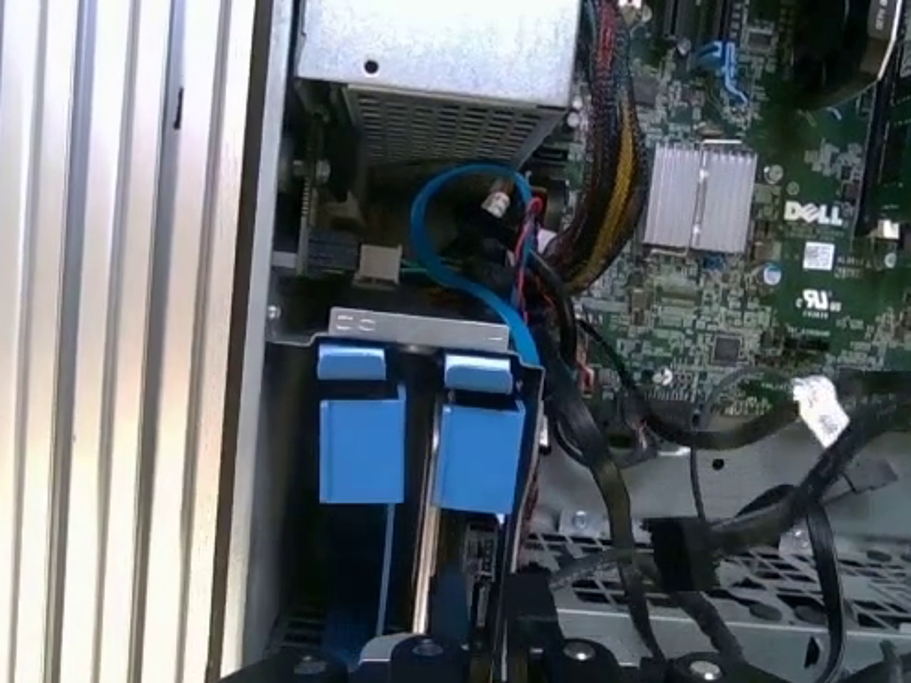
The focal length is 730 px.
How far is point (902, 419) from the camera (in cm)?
31.7
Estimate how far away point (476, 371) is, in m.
0.177
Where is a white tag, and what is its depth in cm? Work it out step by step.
Position in the image: (816, 397)
Endpoints: (806, 378), (835, 440)
Size in the image = sqrt((835 - 806)**2 + (440 - 378)**2) = 68 px
Real size ~ 2.0 cm
Depth = focal length * real size / size in the image = 730 * 2.0 / 68 = 21.5 cm
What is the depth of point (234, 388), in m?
0.167
